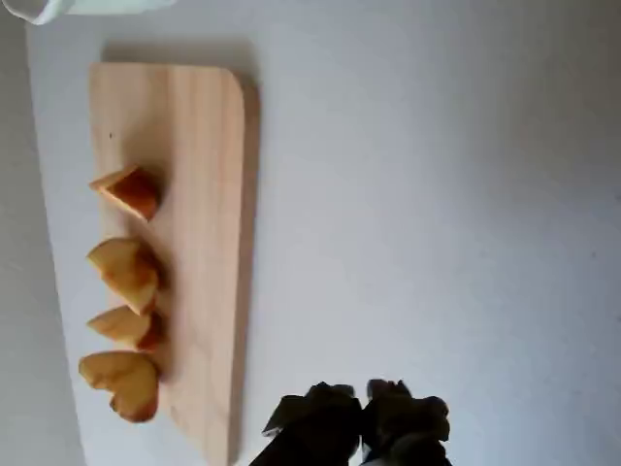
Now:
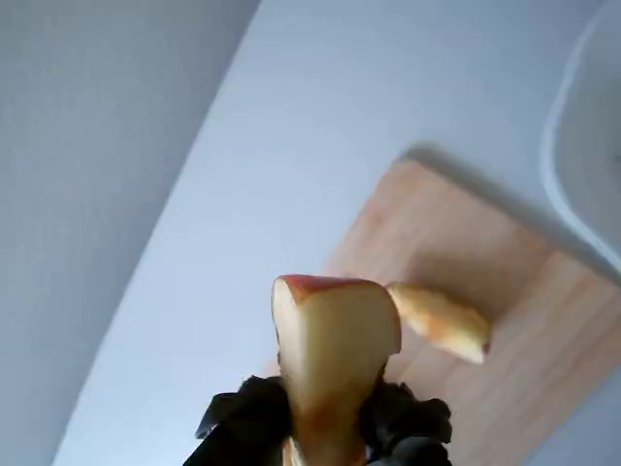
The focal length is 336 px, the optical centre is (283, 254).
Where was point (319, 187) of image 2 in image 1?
[82, 132]
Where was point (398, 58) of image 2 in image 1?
out of view
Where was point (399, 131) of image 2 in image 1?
[86, 42]
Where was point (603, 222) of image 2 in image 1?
[194, 8]
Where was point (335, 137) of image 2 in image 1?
[70, 79]
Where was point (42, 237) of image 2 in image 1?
out of view
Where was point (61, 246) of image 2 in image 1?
out of view
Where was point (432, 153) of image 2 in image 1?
[103, 44]
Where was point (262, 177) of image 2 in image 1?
[62, 149]
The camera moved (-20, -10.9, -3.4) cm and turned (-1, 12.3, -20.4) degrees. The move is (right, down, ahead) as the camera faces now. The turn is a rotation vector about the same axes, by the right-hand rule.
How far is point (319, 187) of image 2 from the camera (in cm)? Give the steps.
Same point in image 1: (82, 132)
Lens distortion: small
Corrected for the turn = (82, 132) rotated by (1, -12.3, 20.4) degrees = (38, 19)
Disparity in x = 38 - 319 = -281 px
Pixels from centre = 38 - 283 = -245 px
Depth = (focal length * move right - pixels from centre * move ahead) / disparity = (336 * (-20) - (-245) * (-3.4)) / (-281) = (-6720 - 833) / (-281) = -7553 / (-281) = 26.9 cm
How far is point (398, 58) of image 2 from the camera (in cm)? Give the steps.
Same point in image 1: out of view, so can't triangulate
Depth ~ 23.1 cm
